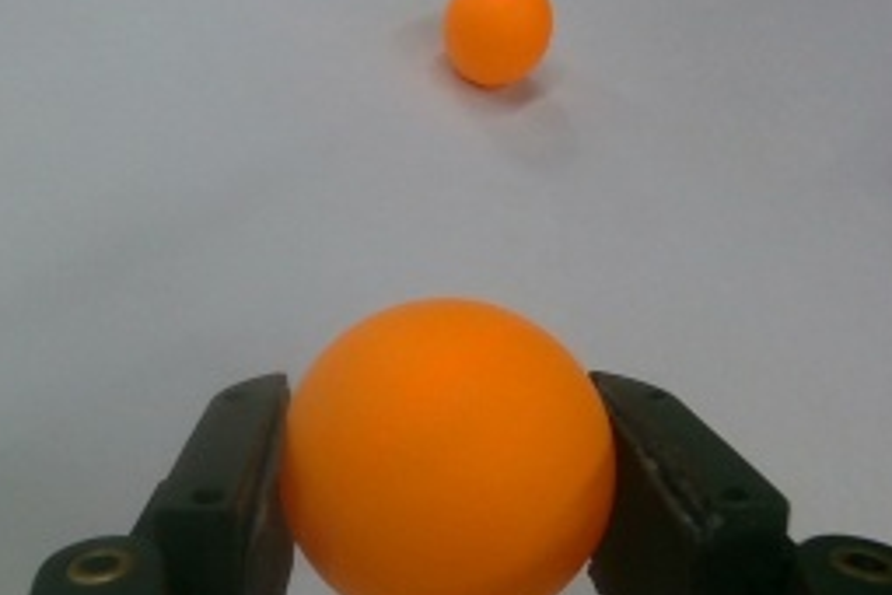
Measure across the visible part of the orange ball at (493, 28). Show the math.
Physical span ~ 3.7 cm
Opposite edges: (446, 28), (550, 28)
Span in pixels = 550 - 446 = 104 px
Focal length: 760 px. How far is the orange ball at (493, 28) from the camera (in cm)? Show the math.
Depth = focal length * physical span / span in pixels = 760 * 3.7 / 104 = 27.0 cm
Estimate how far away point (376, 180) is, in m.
0.254
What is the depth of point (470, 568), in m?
0.072
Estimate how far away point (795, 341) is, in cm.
24.8
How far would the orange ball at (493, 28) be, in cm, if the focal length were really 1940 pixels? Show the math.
Depth = focal length * physical span / span in pixels = 1940 * 3.7 / 104 = 69.0 cm
